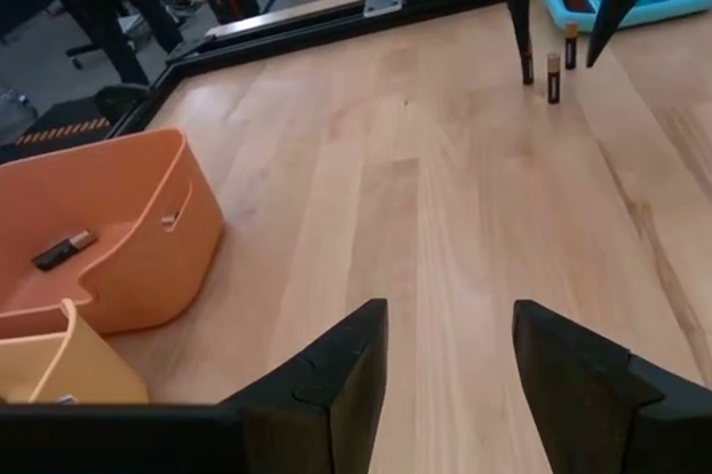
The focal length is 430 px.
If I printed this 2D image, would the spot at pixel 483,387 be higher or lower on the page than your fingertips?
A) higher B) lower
B)

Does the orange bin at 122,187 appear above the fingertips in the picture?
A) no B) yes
B)

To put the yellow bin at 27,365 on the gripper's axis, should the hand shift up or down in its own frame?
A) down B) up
A)

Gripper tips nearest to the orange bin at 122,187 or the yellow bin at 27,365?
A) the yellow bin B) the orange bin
A)

